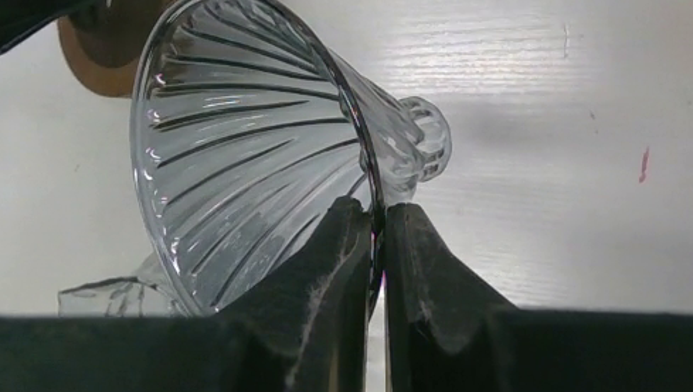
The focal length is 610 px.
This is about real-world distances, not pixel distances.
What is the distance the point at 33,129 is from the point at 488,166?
12.10 inches

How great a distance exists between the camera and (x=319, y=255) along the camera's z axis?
0.11 metres

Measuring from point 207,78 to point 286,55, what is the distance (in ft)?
0.10

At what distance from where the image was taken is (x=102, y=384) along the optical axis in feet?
0.11

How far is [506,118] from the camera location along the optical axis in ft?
1.01

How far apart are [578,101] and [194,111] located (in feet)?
0.63

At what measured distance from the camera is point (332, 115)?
18.5 cm

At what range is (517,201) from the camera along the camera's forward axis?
0.31m

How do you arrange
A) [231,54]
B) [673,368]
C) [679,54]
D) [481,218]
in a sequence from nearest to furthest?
[673,368] → [231,54] → [679,54] → [481,218]

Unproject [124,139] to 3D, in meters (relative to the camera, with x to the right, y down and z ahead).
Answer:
(-0.141, -0.037, 0.398)

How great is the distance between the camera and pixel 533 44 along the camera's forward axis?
30.0cm

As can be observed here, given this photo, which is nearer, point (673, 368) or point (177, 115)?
point (673, 368)

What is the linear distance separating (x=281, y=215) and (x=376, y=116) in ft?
0.20

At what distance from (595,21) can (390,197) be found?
0.20 meters

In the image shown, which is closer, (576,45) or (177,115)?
(177,115)

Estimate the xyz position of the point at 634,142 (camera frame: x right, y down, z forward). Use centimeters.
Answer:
(14.1, -2.6, 28.8)

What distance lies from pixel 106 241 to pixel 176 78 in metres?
0.25

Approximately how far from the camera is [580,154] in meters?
0.30

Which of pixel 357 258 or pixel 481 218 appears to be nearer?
pixel 357 258

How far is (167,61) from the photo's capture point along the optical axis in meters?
0.19

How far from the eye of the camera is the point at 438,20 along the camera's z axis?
0.32 meters

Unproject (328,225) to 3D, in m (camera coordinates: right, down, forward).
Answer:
(-0.004, 0.006, 0.125)

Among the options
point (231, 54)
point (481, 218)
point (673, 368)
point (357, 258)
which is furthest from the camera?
point (481, 218)
